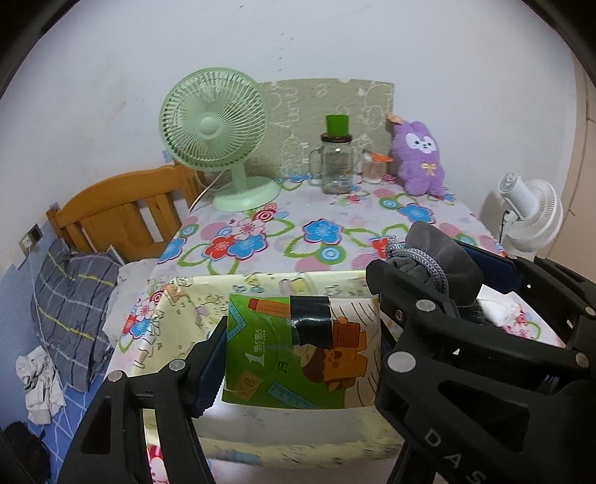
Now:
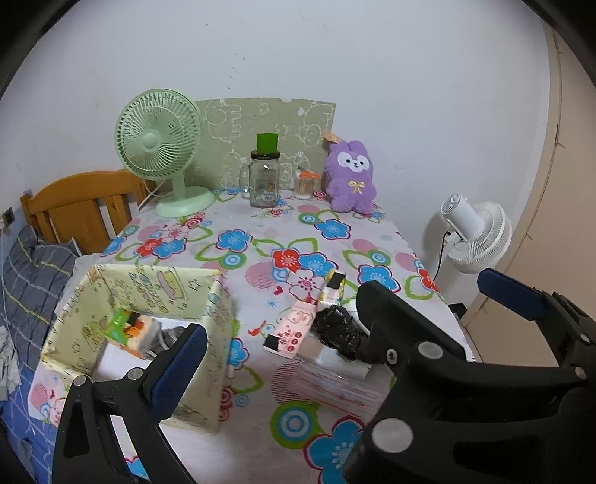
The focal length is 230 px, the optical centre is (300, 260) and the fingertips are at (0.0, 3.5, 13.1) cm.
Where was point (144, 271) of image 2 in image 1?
[258, 281]
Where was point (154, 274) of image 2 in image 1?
[274, 284]
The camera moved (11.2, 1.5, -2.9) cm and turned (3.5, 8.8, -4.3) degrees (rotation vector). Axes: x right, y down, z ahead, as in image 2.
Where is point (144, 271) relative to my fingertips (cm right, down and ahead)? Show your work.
Match in image 1: (258, 281)
Lens distortion: too large to triangulate
Depth by eye ~ 22.3 cm
Right of the camera ~ -18.2 cm
Down from the camera ~ 1.3 cm
Offset = (right, down, depth) - fingertips = (-18.2, 1.3, 22.3) - (0.0, 3.5, 13.1) = (-18.2, -2.2, 9.2) cm
If I closed now, would that point be between the fingertips? no
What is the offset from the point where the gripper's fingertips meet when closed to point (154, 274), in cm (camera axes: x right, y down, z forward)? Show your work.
Match in image 1: (274, 284)
Lens distortion: too large to triangulate
Depth by eye ~ 22.5 cm
Right of the camera ~ -16.8 cm
Down from the camera ~ 1.7 cm
Offset = (right, down, depth) - fingertips = (-16.8, 1.7, 22.5) - (0.0, 3.5, 13.1) = (-16.8, -1.8, 9.4) cm
If I closed now, would that point be between the fingertips? no
